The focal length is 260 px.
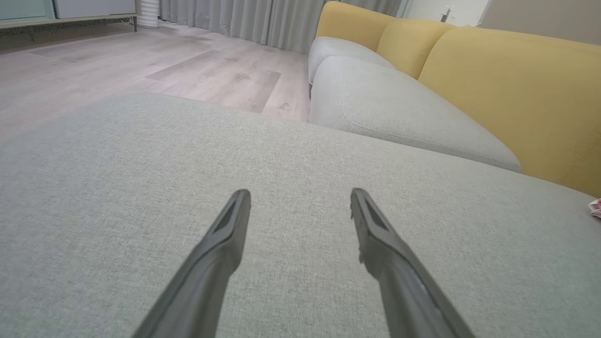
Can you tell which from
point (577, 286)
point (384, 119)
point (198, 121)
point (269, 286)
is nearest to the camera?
point (269, 286)

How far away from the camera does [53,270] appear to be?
161 mm

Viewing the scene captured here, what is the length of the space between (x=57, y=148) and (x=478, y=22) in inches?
82.71

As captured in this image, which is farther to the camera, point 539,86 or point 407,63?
point 407,63

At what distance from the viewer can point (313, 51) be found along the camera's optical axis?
2188 mm

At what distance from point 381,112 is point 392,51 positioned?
1703 mm

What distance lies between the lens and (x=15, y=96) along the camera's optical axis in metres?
1.020

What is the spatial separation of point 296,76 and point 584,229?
223.9 cm

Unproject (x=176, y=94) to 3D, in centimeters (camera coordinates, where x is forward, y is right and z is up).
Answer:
(139.7, -67.7, 40.8)

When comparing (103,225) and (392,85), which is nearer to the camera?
(103,225)

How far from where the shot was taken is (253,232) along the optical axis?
218 mm

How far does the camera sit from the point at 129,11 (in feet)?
7.507

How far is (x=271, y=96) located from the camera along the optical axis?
170.7 centimetres

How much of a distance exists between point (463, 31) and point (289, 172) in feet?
4.837

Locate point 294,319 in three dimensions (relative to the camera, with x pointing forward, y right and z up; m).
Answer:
(0.170, -0.004, -0.102)

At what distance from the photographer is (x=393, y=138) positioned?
64.3cm

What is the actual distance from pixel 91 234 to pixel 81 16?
8.000ft

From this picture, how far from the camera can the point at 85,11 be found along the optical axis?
181.7cm

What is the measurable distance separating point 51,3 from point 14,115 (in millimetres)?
1156

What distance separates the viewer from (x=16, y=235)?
174 mm

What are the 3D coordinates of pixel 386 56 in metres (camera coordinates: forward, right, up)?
(2.233, 0.737, 0.968)

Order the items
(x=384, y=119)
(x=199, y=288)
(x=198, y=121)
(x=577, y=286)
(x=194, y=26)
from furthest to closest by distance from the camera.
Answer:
(x=194, y=26)
(x=384, y=119)
(x=198, y=121)
(x=577, y=286)
(x=199, y=288)

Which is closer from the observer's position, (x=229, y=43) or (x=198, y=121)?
(x=198, y=121)
